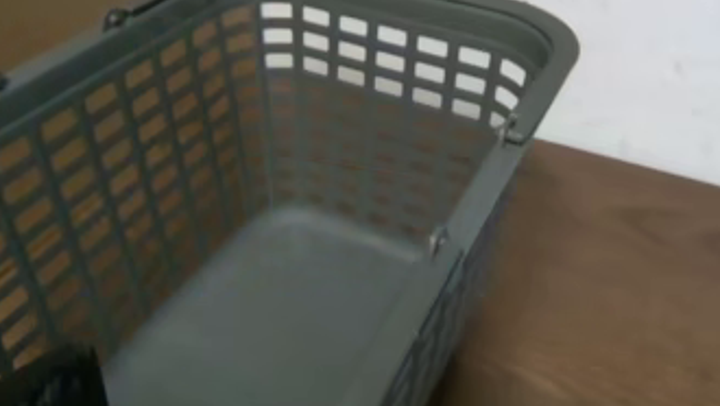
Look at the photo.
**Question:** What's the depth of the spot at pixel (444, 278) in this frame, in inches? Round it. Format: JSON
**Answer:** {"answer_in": 12}

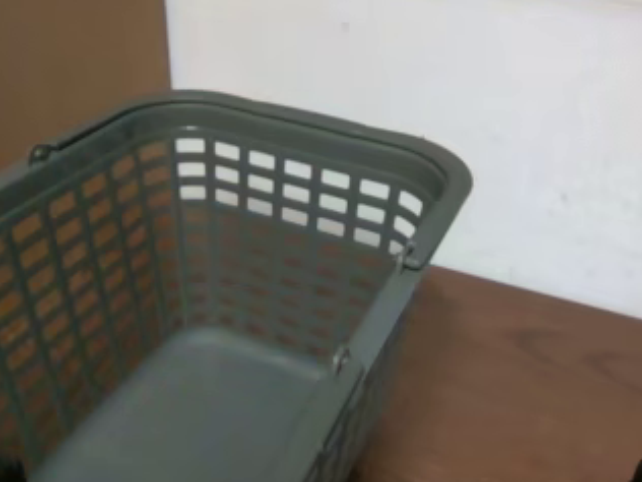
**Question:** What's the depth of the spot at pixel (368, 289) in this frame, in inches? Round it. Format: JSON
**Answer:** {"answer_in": 23}

